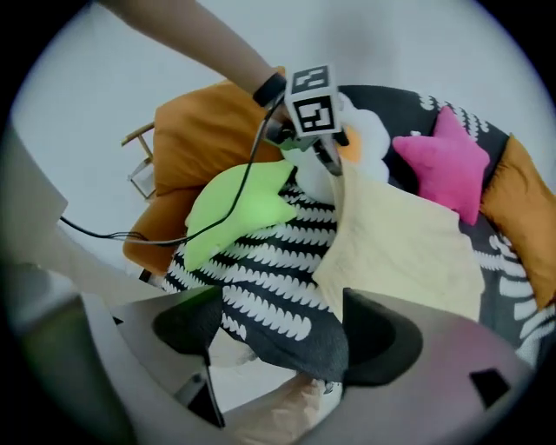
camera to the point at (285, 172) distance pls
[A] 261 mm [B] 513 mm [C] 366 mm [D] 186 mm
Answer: [C]
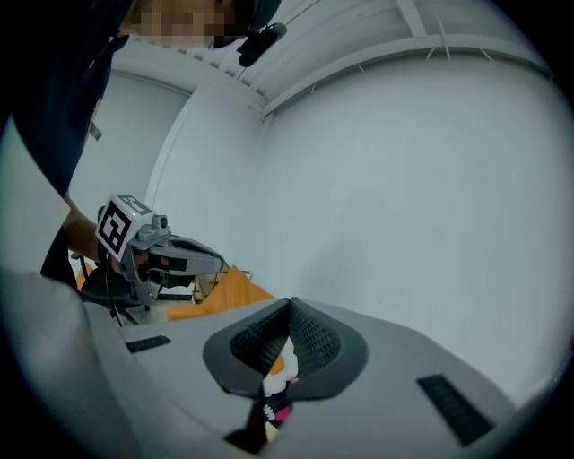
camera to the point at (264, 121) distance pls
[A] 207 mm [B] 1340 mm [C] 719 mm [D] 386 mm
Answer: [B]
